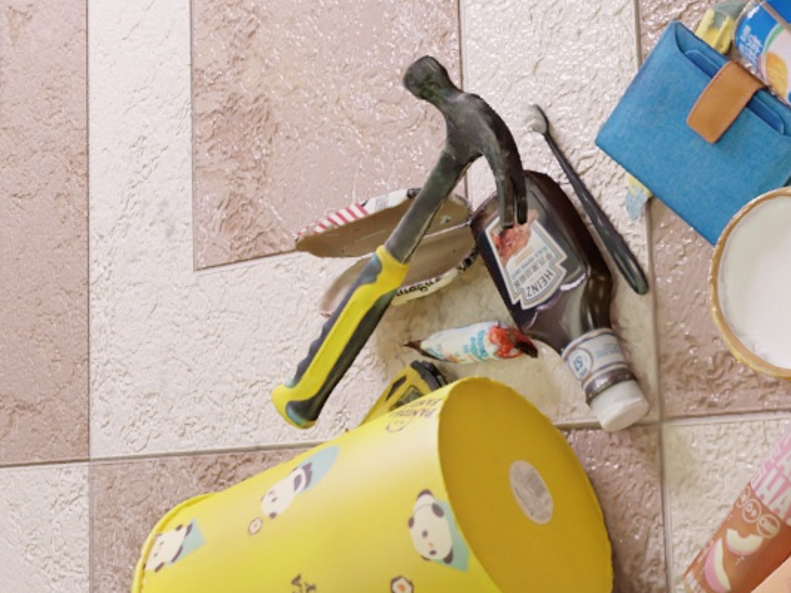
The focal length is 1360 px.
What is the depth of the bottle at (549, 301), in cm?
96.3
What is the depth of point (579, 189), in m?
0.970
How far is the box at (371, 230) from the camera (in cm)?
105.1
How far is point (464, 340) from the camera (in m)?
1.000
